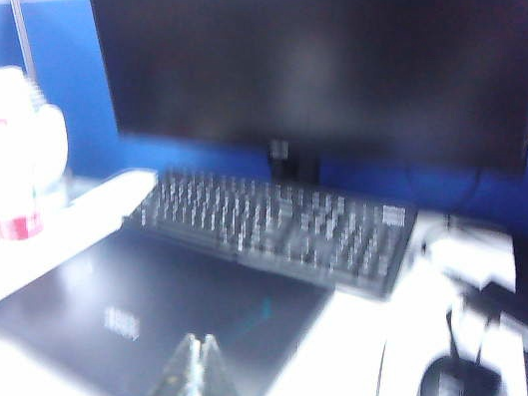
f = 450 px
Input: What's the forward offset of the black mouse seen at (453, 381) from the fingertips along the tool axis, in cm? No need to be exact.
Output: 18 cm.
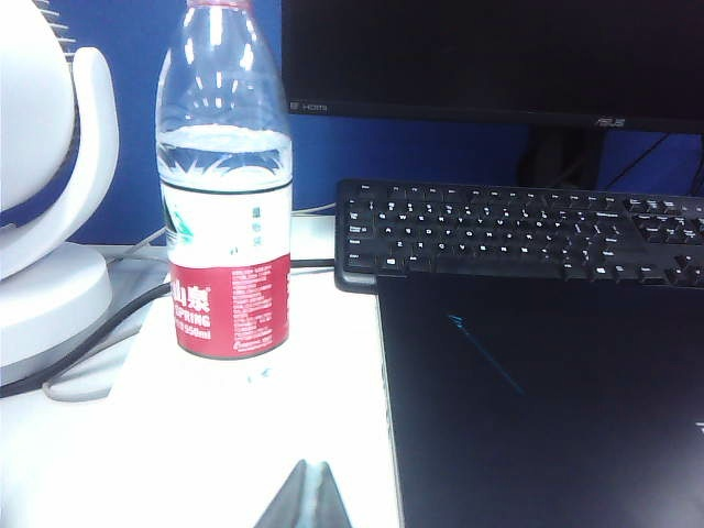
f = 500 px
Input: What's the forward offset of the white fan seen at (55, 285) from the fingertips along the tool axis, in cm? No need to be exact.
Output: 27 cm.
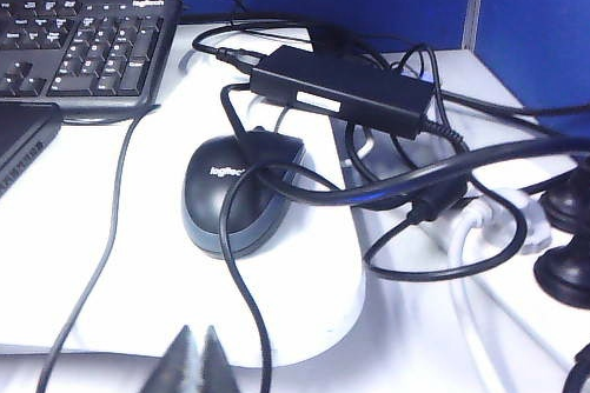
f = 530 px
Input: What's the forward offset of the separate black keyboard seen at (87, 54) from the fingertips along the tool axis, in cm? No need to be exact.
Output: 35 cm.
